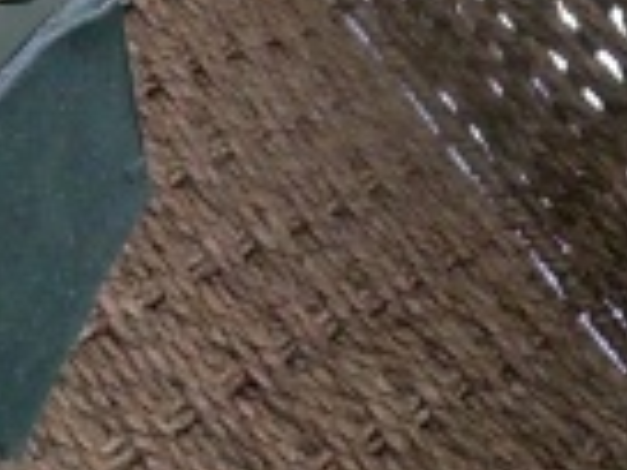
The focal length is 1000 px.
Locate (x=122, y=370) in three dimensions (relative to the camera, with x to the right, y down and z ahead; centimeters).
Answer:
(-4.0, 2.8, 22.4)

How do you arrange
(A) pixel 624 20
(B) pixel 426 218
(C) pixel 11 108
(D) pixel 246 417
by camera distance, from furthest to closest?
(B) pixel 426 218, (D) pixel 246 417, (A) pixel 624 20, (C) pixel 11 108

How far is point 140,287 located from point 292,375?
40 mm

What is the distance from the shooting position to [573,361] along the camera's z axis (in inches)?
8.90

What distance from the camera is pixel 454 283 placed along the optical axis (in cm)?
23.4

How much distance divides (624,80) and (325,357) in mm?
91

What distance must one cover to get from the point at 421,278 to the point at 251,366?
0.142ft

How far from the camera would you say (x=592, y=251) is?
216mm

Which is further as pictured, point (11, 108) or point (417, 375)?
point (417, 375)

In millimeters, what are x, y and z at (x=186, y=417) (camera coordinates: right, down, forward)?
(-26, 38, 220)

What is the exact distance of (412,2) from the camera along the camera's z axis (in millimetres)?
238

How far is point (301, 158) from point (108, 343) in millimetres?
62

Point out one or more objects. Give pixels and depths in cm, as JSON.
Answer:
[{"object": "wicker basket", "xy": [384, 380], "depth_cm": 22.4}]

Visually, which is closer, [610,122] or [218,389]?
[610,122]

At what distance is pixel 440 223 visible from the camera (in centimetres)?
24.1

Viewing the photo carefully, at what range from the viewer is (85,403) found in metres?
0.221

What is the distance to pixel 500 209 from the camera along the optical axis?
241 millimetres

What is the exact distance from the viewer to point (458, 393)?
0.223m
